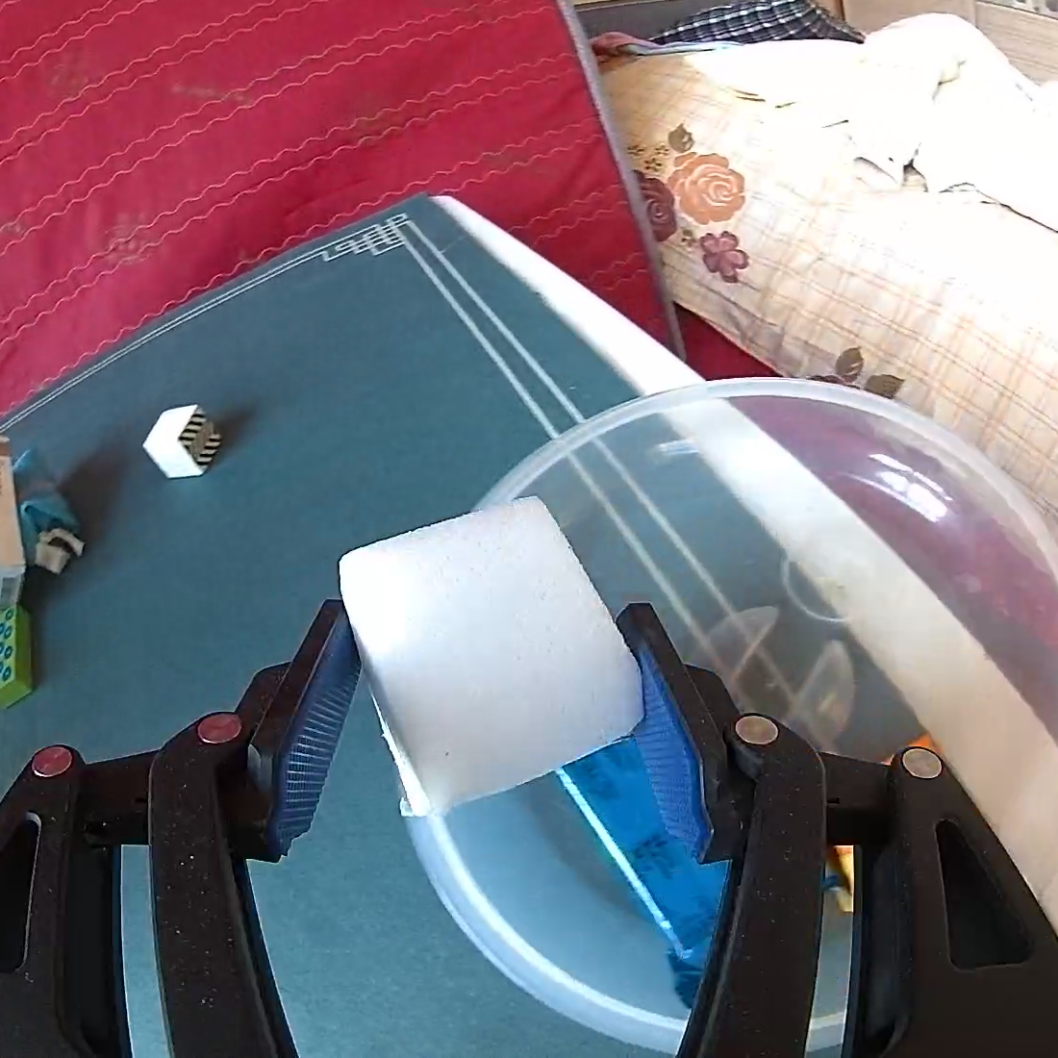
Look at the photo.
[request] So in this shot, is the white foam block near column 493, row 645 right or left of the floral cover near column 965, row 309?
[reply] left
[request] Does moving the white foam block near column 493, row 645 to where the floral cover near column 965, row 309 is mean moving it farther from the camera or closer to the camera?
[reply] farther
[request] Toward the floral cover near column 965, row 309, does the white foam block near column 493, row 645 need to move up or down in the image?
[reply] up
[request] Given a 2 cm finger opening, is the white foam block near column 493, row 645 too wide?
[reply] yep
